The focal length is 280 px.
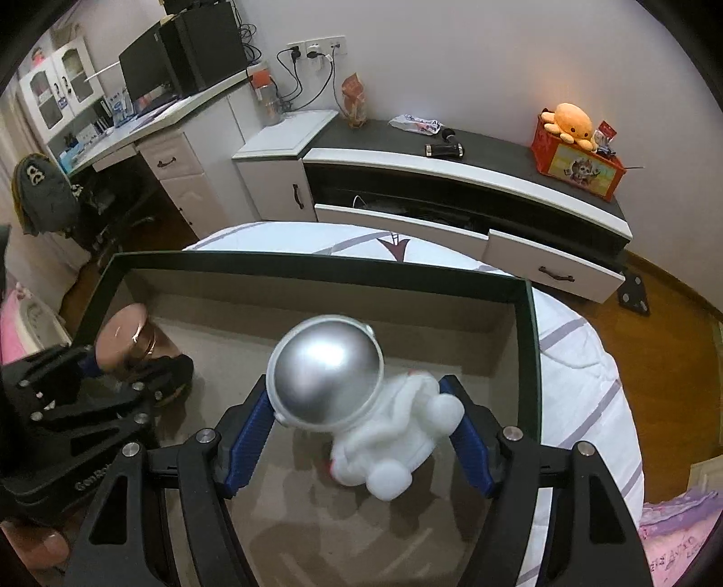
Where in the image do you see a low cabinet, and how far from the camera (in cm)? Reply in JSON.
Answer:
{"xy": [452, 180], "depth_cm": 72.6}

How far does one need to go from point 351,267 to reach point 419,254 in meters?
0.08

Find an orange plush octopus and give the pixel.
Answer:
[572,118]

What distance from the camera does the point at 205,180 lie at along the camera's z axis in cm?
80.7

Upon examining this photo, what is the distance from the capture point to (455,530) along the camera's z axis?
0.10 m

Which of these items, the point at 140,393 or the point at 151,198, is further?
the point at 151,198

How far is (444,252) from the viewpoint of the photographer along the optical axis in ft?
0.62

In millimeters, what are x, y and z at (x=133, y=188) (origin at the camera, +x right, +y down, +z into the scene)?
(-1400, -757, 1203)

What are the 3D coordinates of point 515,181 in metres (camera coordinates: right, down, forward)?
(0.485, -0.389, 0.683)

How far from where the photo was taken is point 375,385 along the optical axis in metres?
0.09

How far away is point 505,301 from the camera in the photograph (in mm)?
122

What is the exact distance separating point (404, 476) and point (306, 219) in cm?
112.1

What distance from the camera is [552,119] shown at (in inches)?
22.20

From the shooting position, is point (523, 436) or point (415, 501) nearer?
point (523, 436)

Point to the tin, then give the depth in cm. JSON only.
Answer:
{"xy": [124, 338], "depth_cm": 11.6}

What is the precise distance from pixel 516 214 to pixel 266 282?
854 mm

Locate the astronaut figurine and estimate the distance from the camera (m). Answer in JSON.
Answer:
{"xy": [357, 392], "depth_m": 0.091}

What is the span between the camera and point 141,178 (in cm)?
124.4

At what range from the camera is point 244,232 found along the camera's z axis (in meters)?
0.22

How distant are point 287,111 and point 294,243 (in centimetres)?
118.0

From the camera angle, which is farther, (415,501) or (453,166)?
(453,166)
